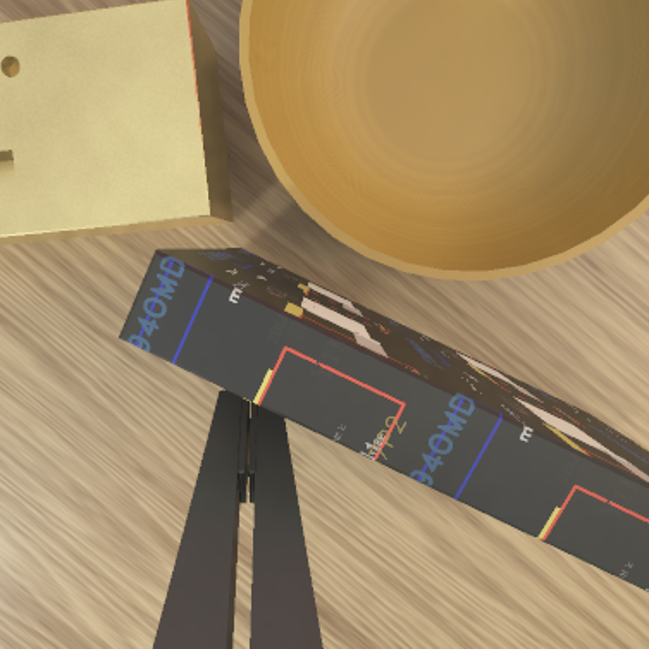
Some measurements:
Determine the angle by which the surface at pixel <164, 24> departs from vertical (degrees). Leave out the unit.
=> 90
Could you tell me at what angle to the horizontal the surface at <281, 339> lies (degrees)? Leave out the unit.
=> 0
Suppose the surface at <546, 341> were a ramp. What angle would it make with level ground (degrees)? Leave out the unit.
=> 0
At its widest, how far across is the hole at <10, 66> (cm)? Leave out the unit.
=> 0.6
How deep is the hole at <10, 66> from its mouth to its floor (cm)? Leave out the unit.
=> 0.5
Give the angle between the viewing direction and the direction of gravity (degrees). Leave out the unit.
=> 8
